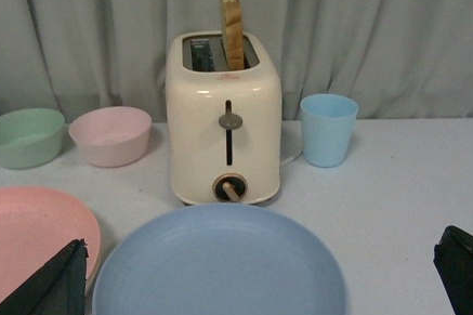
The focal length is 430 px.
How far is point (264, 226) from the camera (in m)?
0.476
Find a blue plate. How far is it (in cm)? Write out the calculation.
Position in the image: (220, 300)
Opposite edges: (93, 302), (345, 302)
Size in the image = 345 - 93 = 252 px
Actual size ~ 22.3 cm
Depth = focal length * actual size / size in the image = 430 * 22.3 / 252 = 38.1 cm
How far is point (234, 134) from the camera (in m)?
0.461
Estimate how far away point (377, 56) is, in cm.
64.9
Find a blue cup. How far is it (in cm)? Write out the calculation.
Position in the image: (323, 151)
Opposite edges: (329, 94), (329, 167)
Size in the image = 167 - 94 = 73 px
Actual size ~ 10.5 cm
Depth = focal length * actual size / size in the image = 430 * 10.5 / 73 = 61.8 cm
